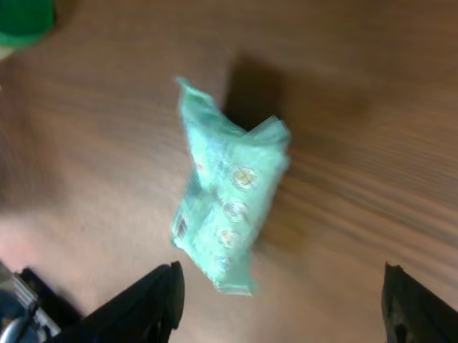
1. From the viewpoint of someone looking back toward the camera, is the pale green packet at x=240, y=158 left of the green-lidded plastic jar at x=11, y=22?
(A) no
(B) yes
(B)
2. If a tool sweeps the pale green packet at x=240, y=158 leftward in the camera image, does the pale green packet at x=240, y=158 get closer to the green-lidded plastic jar at x=11, y=22?
(A) no
(B) yes
(B)
3. If the green-lidded plastic jar at x=11, y=22 is ranked as more distant from the camera than the pale green packet at x=240, y=158, is that ranking wrong or correct?
(A) correct
(B) wrong
(A)
4. If a gradient fades the image to black at its bottom edge, which of the pale green packet at x=240, y=158 or the green-lidded plastic jar at x=11, y=22 would be dimmed more?
(A) the pale green packet
(B) the green-lidded plastic jar
(A)
